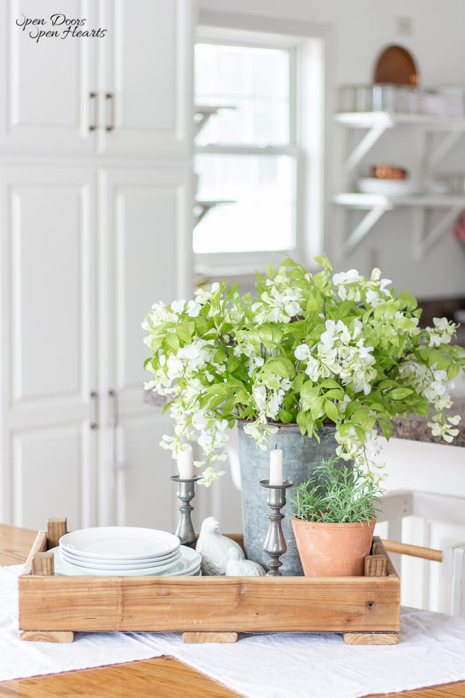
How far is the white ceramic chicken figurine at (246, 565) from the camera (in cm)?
278.6
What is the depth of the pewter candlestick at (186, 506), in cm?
297.7
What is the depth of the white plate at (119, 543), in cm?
288.4
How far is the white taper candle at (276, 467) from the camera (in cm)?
276.0
